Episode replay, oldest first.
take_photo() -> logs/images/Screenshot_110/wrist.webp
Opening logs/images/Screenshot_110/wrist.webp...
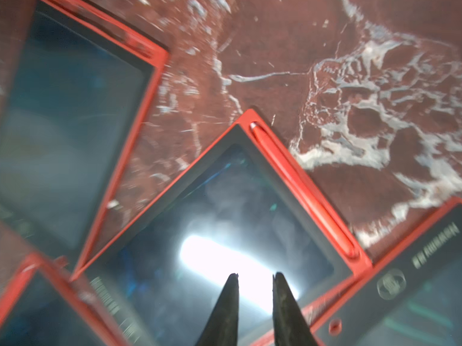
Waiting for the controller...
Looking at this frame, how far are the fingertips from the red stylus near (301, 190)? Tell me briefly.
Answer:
8 cm in a straight line.
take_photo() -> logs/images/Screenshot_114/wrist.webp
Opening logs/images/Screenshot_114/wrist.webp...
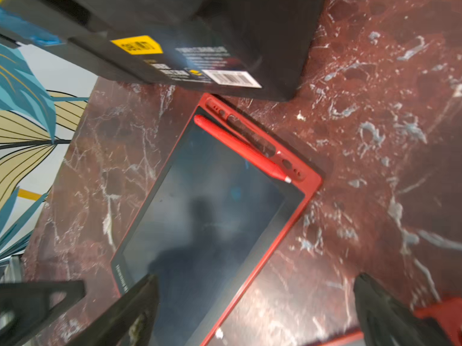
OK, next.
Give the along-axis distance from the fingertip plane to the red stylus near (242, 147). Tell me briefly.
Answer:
9 cm forward.
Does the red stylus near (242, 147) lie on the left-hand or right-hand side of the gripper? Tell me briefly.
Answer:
Left, that's it.
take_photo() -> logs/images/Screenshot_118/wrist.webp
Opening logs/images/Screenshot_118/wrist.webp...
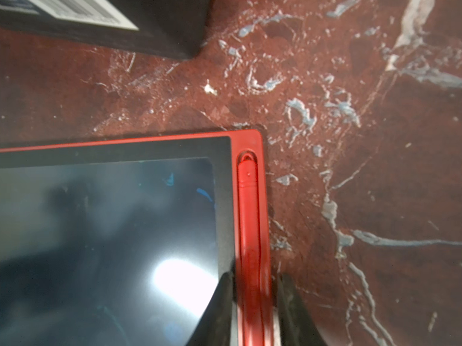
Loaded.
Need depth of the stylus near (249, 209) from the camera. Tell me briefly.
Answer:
The camera is 10 cm from the stylus near (249, 209).
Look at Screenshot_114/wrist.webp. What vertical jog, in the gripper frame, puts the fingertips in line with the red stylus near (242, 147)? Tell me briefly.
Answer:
3 cm up.
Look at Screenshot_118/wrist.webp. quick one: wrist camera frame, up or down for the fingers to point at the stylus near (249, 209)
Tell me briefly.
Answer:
Go up.
